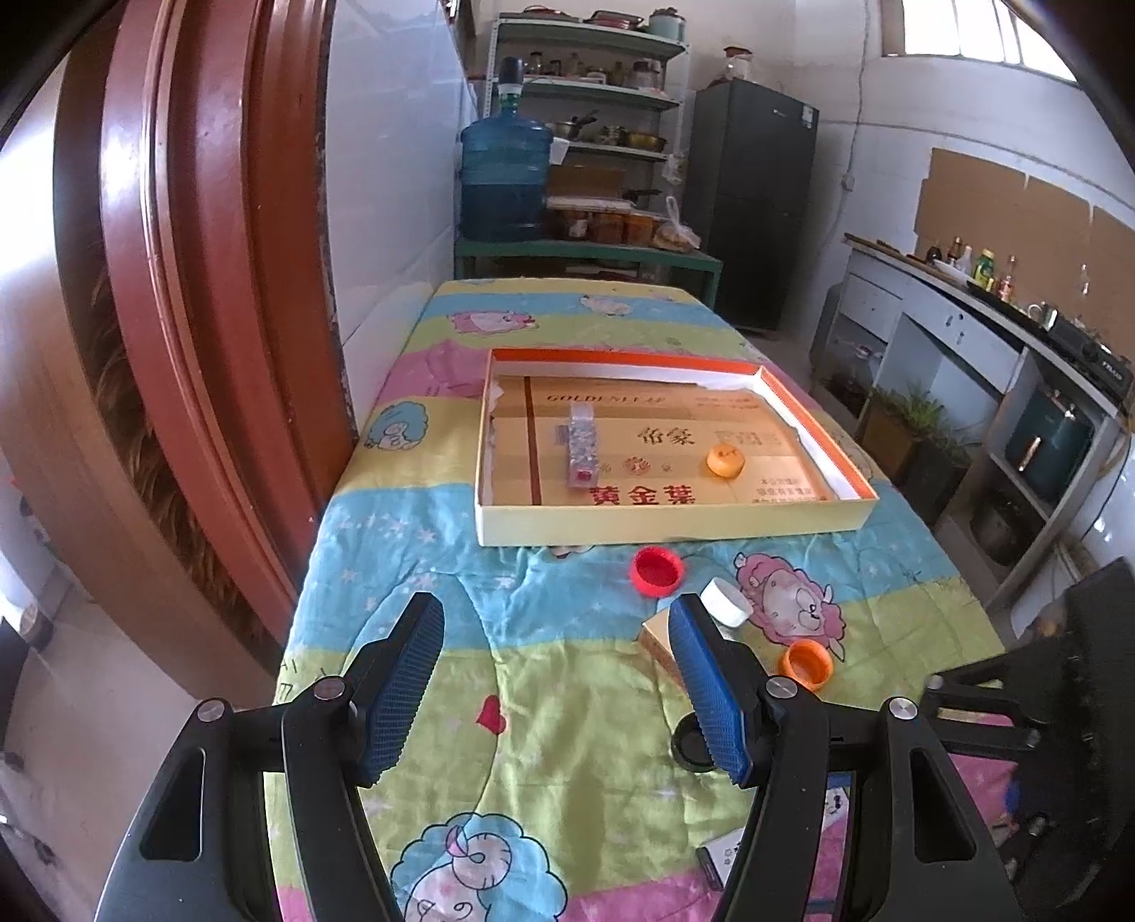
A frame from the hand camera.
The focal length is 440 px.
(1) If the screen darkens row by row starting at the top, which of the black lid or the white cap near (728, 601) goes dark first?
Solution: the white cap
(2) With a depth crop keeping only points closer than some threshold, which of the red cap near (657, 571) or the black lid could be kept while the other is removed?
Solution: the black lid
